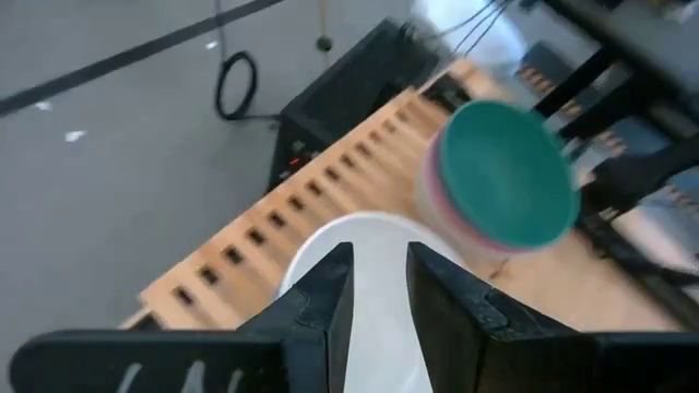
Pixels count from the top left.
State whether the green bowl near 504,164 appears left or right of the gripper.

Right.

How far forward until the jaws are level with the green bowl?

26.0 cm.

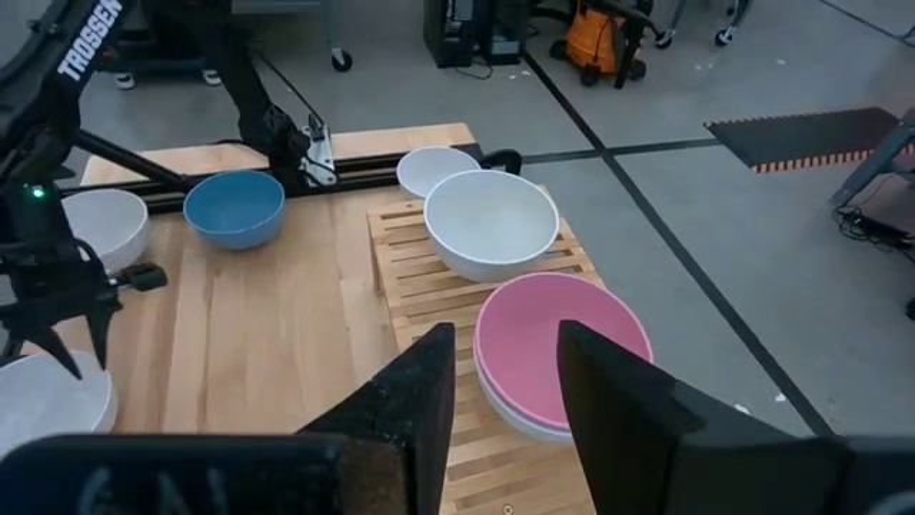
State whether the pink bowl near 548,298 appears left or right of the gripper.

Right.

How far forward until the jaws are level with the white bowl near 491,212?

43.1 cm.

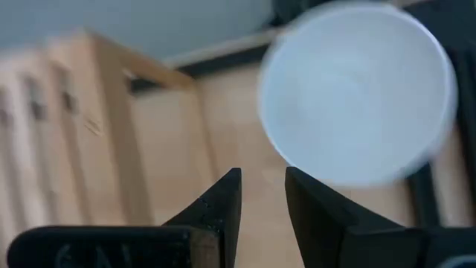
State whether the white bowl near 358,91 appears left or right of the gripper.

Right.

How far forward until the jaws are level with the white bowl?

15.1 cm.

